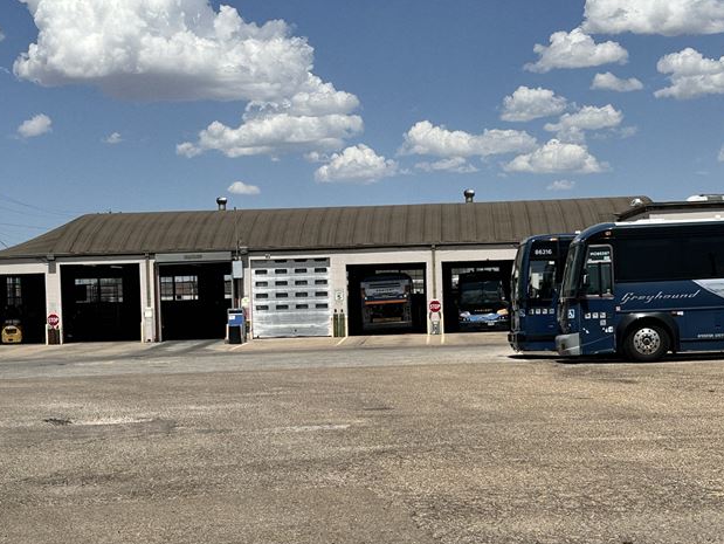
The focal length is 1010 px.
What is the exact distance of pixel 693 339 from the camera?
2245cm

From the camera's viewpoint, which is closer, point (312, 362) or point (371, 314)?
point (312, 362)

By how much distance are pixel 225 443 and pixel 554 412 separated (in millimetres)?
4533

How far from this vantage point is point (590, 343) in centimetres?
2281

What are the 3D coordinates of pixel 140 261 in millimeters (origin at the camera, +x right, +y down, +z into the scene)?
(-10043, -469, 45813)

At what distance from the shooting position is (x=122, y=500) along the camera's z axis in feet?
26.2

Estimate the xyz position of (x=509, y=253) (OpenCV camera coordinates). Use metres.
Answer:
(6.54, -0.82, 44.65)

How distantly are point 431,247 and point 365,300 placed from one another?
3.99 m

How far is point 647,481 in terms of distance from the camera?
318 inches

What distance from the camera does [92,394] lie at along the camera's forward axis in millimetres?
17974

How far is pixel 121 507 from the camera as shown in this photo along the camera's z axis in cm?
772

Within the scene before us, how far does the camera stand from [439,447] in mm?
10259

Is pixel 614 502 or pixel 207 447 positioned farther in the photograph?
pixel 207 447

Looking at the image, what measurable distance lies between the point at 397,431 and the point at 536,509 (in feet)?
15.0

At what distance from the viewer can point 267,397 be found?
53.9 feet

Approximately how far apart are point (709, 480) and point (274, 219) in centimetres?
4379

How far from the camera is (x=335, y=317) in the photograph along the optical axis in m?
45.2

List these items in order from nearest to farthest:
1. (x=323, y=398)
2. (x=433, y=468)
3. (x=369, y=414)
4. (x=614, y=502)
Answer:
1. (x=614, y=502)
2. (x=433, y=468)
3. (x=369, y=414)
4. (x=323, y=398)

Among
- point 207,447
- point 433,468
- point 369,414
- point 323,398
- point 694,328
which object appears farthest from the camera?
point 694,328

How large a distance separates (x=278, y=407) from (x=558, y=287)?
13.1m

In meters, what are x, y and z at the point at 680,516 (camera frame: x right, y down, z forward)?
(2.17, 1.67, 6.77)

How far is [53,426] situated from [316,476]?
5.75 m

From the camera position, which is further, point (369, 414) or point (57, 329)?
point (57, 329)
